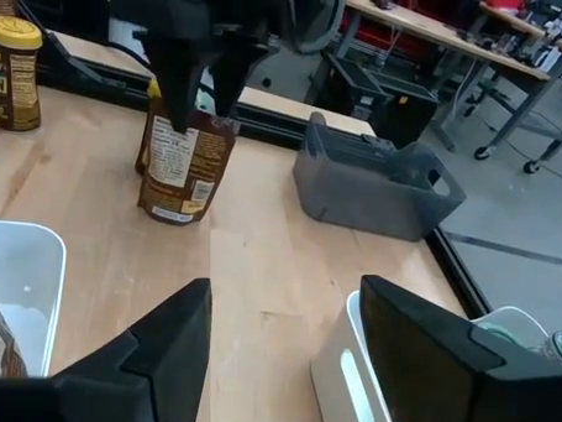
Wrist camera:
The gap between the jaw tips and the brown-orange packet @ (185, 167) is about 28 cm.
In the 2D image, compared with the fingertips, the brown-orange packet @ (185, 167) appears higher.
